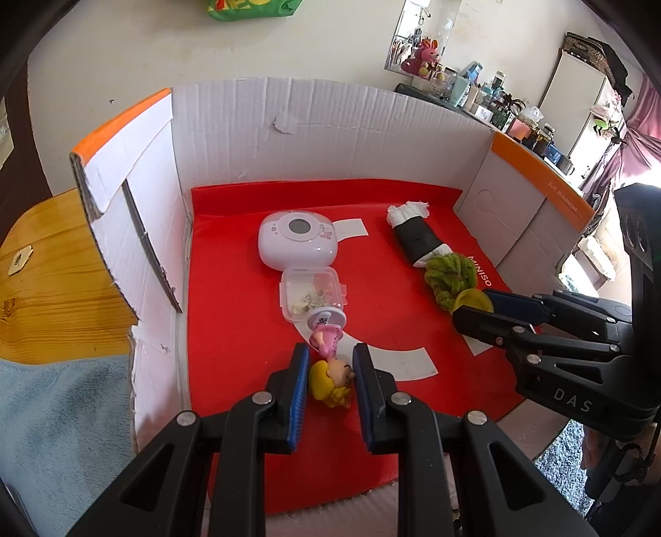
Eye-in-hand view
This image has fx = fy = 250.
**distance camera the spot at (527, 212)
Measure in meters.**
0.169 m.

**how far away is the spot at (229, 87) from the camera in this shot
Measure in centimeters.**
11.1 cm.

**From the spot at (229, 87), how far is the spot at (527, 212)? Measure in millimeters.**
251 mm.

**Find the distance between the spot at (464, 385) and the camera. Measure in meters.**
0.131 m.

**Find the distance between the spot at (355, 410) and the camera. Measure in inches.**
4.5 in.

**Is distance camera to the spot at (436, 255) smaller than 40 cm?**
Yes.

